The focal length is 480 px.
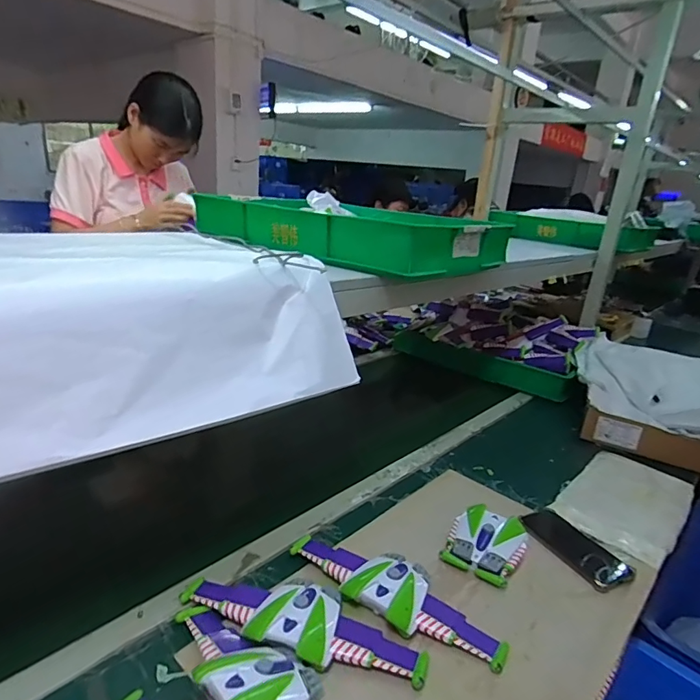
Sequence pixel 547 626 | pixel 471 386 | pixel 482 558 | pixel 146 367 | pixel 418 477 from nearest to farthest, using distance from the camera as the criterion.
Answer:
1. pixel 146 367
2. pixel 547 626
3. pixel 482 558
4. pixel 418 477
5. pixel 471 386

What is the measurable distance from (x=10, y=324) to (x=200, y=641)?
0.37 meters

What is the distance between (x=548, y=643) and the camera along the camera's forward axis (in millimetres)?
563

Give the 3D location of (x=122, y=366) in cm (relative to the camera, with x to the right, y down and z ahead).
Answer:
(-20.7, 1.5, 44.2)

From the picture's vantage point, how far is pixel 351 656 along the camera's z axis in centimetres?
50.3

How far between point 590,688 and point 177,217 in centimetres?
120.1

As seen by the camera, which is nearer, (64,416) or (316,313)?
(64,416)

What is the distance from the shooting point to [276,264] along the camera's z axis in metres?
0.60

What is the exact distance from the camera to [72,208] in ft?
3.96

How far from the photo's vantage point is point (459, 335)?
142.9cm

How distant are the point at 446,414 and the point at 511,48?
1189 mm

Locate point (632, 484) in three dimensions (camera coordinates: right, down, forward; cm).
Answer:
(53.7, 25.7, 90.4)

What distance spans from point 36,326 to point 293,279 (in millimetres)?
286

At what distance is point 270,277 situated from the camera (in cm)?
57.3

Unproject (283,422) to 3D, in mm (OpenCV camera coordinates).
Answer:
(-245, 271, 1787)

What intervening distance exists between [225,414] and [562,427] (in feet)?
3.02

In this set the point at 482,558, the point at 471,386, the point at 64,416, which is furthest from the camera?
the point at 471,386

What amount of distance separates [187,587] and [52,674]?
0.15 metres

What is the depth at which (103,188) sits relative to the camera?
124.5 cm

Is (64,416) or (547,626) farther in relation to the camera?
(547,626)

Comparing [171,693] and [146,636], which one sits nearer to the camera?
[171,693]

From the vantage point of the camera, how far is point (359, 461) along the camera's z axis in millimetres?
1730

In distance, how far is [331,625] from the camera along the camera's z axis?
530 millimetres
